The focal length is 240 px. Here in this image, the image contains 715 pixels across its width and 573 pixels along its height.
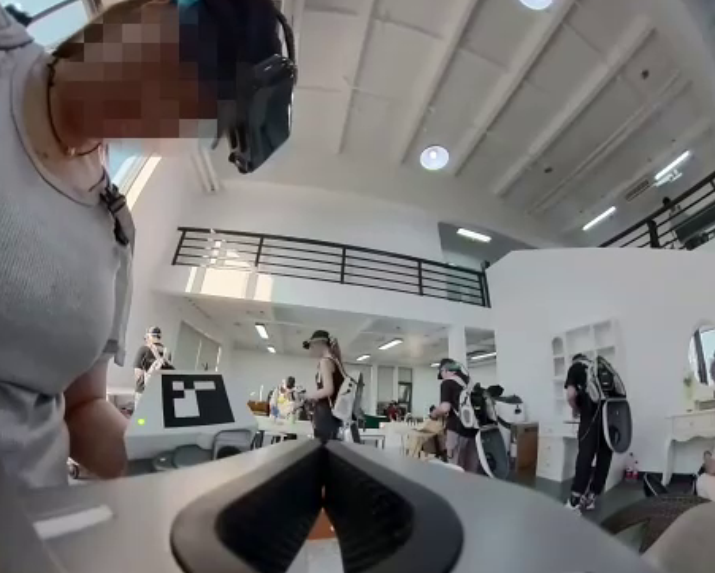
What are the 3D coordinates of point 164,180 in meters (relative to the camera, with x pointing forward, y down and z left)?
(3.087, -1.874, 3.084)

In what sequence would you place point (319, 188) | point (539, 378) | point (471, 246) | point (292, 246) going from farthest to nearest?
point (471, 246), point (319, 188), point (292, 246), point (539, 378)

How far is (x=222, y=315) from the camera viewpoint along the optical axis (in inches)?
184.10

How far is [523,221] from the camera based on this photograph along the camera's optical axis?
619.7 cm

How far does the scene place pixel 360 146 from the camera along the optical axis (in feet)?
17.36

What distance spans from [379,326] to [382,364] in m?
2.98

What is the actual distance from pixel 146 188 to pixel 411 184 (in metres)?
5.30

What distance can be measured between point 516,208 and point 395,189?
376.0 cm

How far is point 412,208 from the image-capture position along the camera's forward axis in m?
5.35

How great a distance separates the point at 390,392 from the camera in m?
6.75

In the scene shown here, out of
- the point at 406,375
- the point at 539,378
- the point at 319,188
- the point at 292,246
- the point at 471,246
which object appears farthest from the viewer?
the point at 406,375

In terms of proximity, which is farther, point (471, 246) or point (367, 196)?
point (471, 246)

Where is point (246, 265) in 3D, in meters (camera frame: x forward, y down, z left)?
(3.907, -0.399, 1.920)

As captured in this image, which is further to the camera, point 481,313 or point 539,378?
point 481,313

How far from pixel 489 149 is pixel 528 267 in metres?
3.17

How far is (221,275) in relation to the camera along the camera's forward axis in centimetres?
354.2

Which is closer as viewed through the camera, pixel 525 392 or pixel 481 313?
pixel 525 392

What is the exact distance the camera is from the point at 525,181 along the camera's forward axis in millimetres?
5548

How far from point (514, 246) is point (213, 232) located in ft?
23.65

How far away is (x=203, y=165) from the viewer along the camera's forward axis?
3.77 meters

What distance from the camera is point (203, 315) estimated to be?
4.61 m

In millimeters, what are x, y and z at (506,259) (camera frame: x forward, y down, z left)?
(4341, -574, -2871)

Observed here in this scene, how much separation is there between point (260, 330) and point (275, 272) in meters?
1.71
